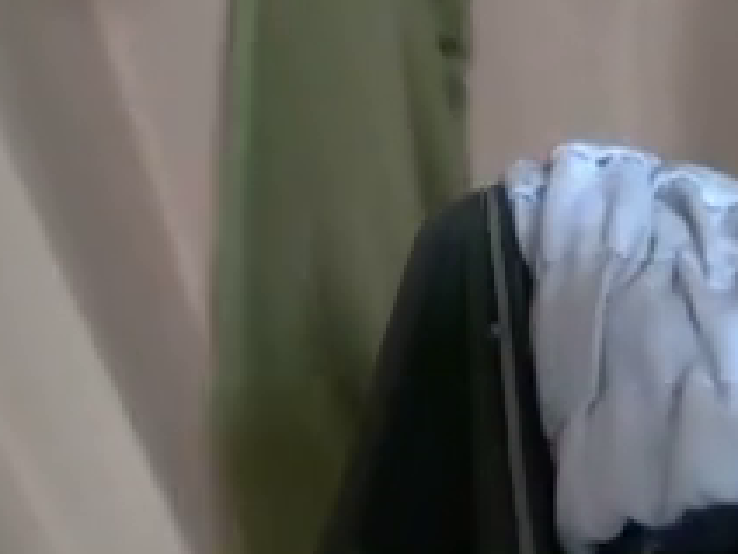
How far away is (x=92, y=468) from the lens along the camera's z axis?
0.75 metres

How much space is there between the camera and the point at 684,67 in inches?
29.73

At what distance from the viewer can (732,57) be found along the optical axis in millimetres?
764

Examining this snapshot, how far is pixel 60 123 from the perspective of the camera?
1.981ft

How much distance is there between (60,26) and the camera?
0.58 metres

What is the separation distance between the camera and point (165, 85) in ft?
2.04

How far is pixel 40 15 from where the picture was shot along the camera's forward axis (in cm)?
57.1

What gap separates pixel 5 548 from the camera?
790 mm

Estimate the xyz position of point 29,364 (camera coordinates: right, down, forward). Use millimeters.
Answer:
(-201, 51, 687)

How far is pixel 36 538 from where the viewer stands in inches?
31.60

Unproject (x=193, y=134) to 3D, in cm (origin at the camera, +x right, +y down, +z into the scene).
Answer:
(-9.7, -8.1, 64.4)
